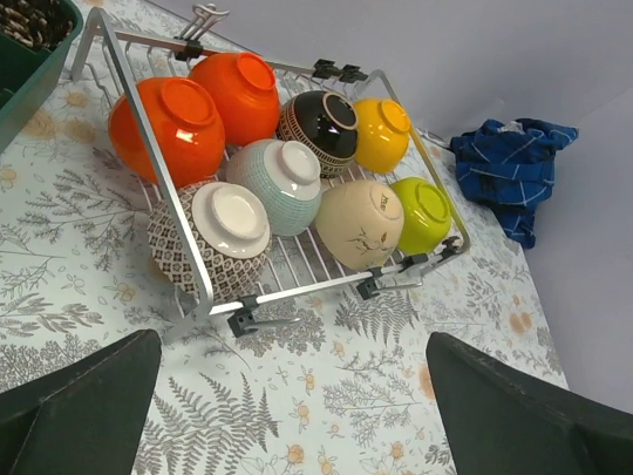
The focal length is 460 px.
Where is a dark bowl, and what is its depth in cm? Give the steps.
Position in the image: (320, 120)
Edge pixels: (292, 100), (353, 154)
Apparent size = sqrt((353 - 292)^2 + (154 - 100)^2) = 81 px
Physical size ≈ 9.6 cm
Distance from the camera = focal length * physical size / apparent size = 460 * 9.6 / 81 = 54.5 cm
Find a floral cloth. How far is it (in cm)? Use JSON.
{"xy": [294, 446], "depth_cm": 44.8}
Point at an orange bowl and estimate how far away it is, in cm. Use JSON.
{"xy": [184, 117], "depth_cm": 39.6}
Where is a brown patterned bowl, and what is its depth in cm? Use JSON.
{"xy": [226, 216], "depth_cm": 37.3}
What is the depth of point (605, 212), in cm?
83.9
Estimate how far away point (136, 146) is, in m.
0.40
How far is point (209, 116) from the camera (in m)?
0.41
